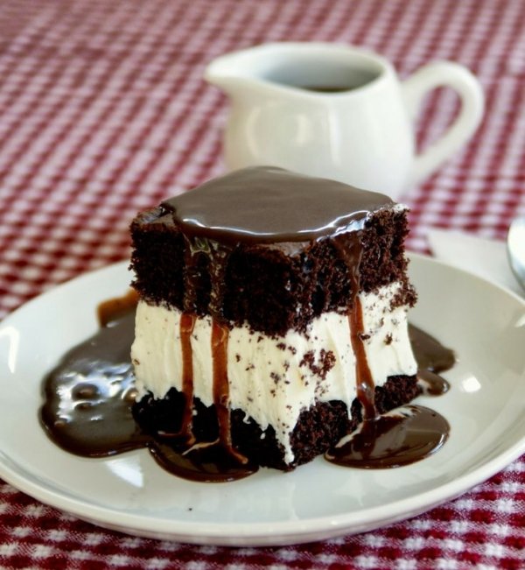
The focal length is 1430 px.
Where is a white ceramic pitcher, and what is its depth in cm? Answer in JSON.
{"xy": [336, 113], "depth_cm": 53.6}
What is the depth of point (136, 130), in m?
0.68
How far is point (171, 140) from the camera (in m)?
0.67
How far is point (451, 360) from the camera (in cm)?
46.6
